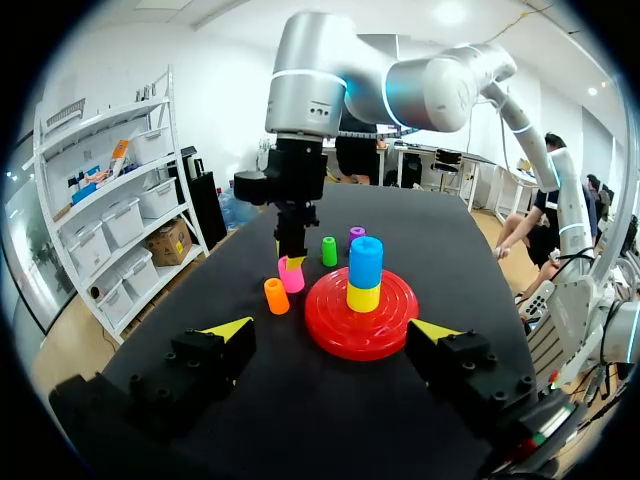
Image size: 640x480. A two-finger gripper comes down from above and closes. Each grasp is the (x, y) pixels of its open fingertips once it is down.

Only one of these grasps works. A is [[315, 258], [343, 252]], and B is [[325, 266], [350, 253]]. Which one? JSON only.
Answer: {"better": "A", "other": "misses"}

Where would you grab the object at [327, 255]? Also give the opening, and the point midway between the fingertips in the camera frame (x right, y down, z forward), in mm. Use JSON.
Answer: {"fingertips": [[317, 254], [341, 253]], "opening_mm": 48, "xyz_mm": [-1, 19, 406]}

